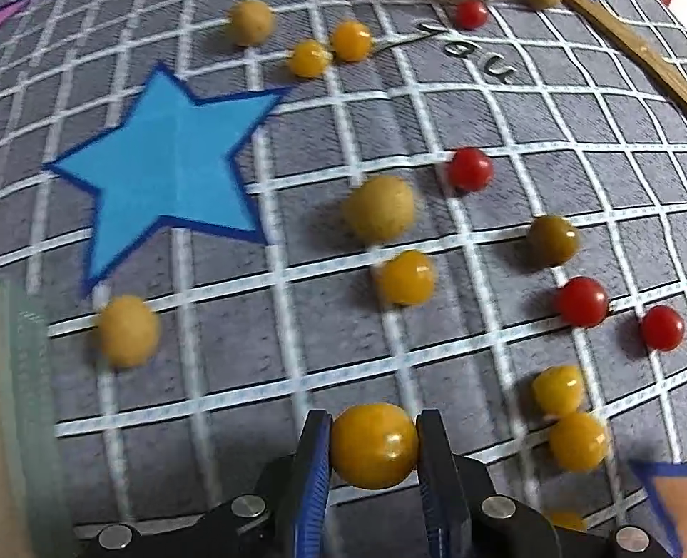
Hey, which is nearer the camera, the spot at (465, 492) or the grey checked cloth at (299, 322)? The spot at (465, 492).
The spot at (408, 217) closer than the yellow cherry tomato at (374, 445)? Nope.
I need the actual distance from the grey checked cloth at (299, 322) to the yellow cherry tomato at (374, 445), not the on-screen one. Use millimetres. 71 mm.
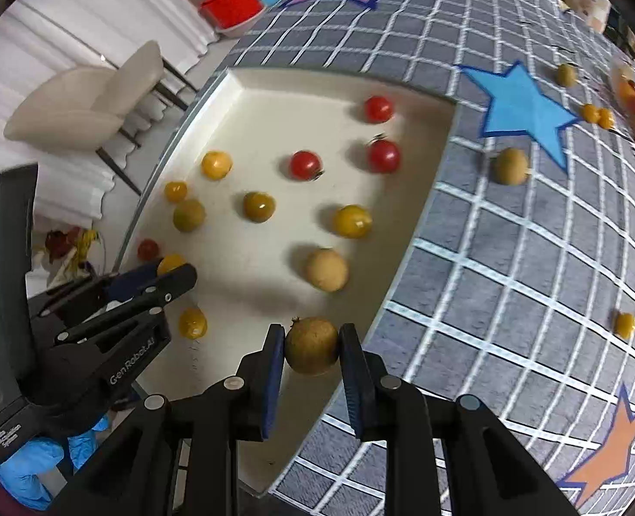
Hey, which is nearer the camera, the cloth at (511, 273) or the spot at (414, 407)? The spot at (414, 407).
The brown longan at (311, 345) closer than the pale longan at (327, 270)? Yep.
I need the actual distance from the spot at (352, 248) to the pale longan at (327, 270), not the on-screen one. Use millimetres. 28 mm.
